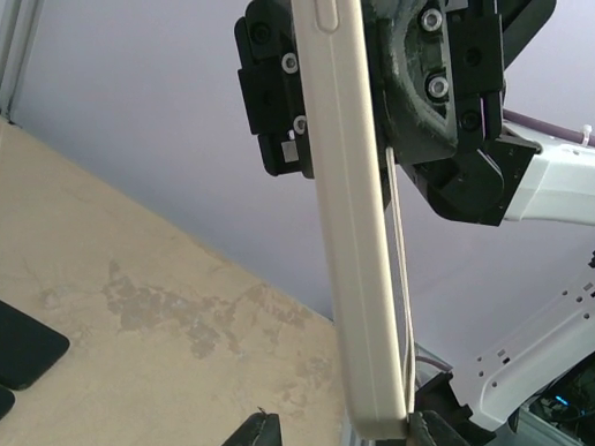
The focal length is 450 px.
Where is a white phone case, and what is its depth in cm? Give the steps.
Pixel: (329, 25)
Edge pixels: (321, 222), (383, 213)
Apparent size = √((383 − 321)² + (222 − 213)²) = 63 px
Physical size ≈ 1.1 cm
Distance from the camera = focal length × physical size / apparent size = 450 × 1.1 / 63 = 7.9 cm
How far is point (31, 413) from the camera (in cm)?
37.0
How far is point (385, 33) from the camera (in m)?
0.11
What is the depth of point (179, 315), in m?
0.56
